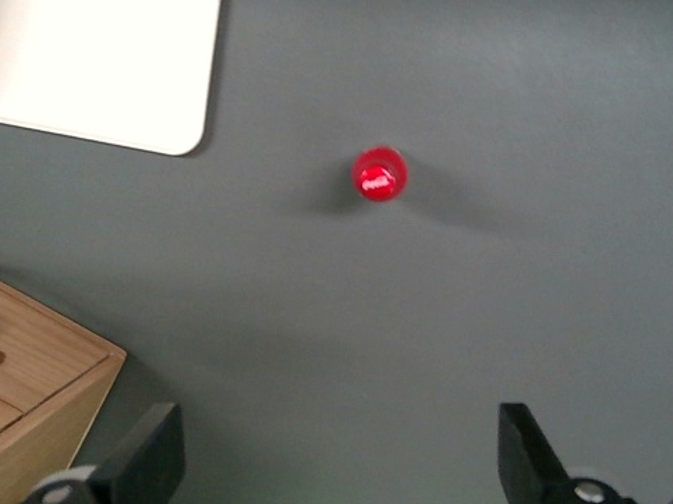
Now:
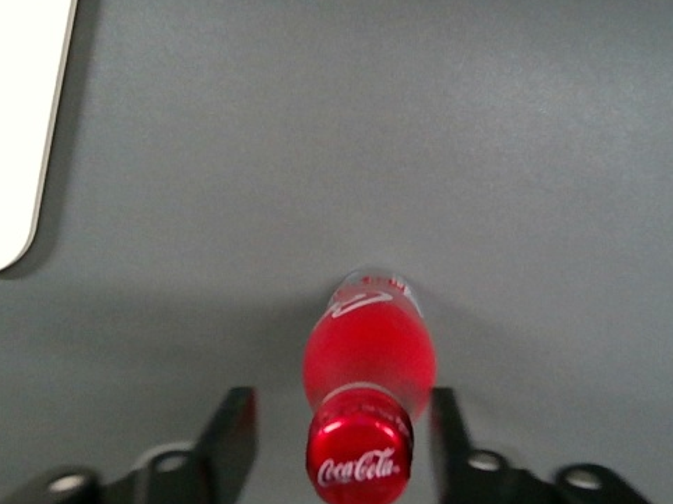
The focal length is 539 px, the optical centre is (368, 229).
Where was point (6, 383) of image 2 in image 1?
[190, 212]
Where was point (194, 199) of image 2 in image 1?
[285, 111]
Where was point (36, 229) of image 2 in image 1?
[204, 129]
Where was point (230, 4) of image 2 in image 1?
[300, 5]
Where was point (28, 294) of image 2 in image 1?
[200, 165]
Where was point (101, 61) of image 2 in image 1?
[232, 38]
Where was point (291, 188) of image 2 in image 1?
[336, 104]
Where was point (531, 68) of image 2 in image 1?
[462, 35]
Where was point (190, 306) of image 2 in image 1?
[285, 168]
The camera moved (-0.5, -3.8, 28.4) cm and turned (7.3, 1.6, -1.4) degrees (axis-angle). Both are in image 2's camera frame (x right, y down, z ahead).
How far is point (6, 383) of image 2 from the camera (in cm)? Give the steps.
In image 1: (190, 212)
Lens distortion: small
Corrected for the turn = (190, 212) rotated by (-7.3, -1.6, 1.4) degrees = (172, 276)
Shift in x = 172 − 6 = 166 px
Pixels from centre = 172 − 368 = -196 px
Depth = (focal length × move right − pixels from centre × move ahead) ÷ shift = (539 × (-0.5) − (-196) × 28.4) ÷ 166 = (-269.5 − (-5566.4)) ÷ 166 = 5296.9 ÷ 166 = 31.9 cm
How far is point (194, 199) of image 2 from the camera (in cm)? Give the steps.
In image 1: (285, 111)
Lens distortion: small
Corrected for the turn = (285, 111) rotated by (-7.3, -1.6, 1.4) degrees = (273, 179)
Shift in x = 273 − 194 = 79 px
Pixels from centre = 273 − 368 = -95 px
Depth = (focal length × move right − pixels from centre × move ahead) ÷ shift = (539 × (-0.5) − (-95) × 28.4) ÷ 79 = (-269.5 − (-2698)) ÷ 79 = 2428.5 ÷ 79 = 30.7 cm
